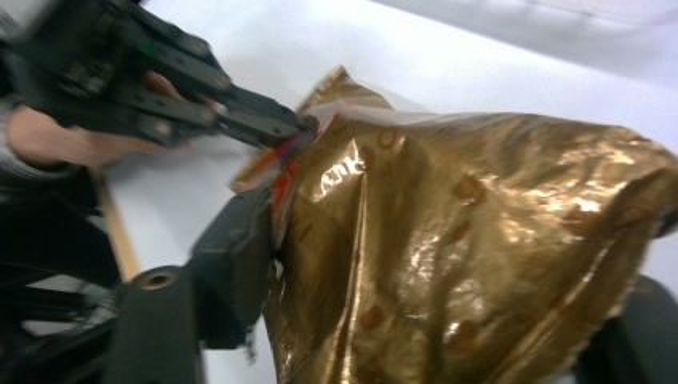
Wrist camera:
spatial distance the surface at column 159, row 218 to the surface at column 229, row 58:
13 cm
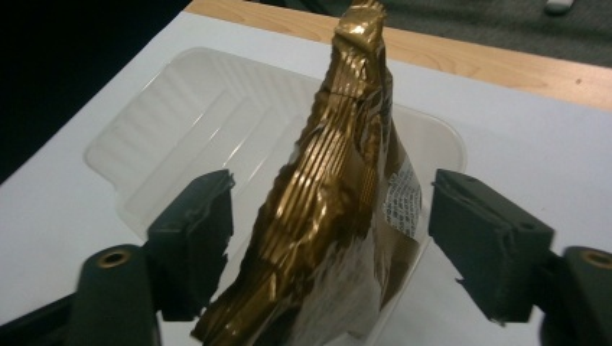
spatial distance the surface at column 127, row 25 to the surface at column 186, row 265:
57 cm
